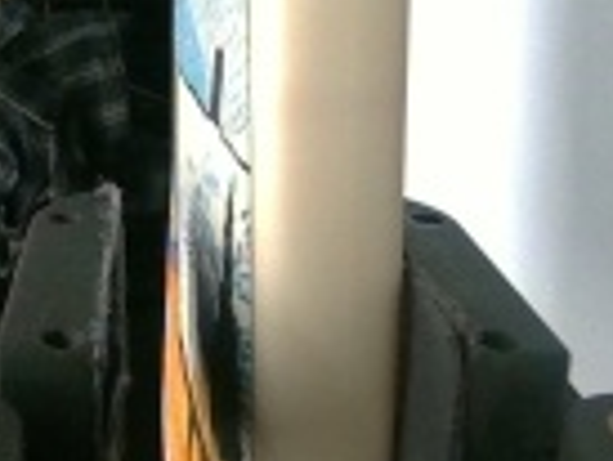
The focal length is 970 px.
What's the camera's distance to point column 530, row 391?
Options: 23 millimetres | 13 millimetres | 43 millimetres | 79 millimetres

79 millimetres

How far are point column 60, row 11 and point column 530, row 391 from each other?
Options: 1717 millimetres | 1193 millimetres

1193 millimetres

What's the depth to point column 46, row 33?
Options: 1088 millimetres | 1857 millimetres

1088 millimetres

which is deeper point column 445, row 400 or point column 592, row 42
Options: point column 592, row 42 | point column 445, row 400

point column 592, row 42

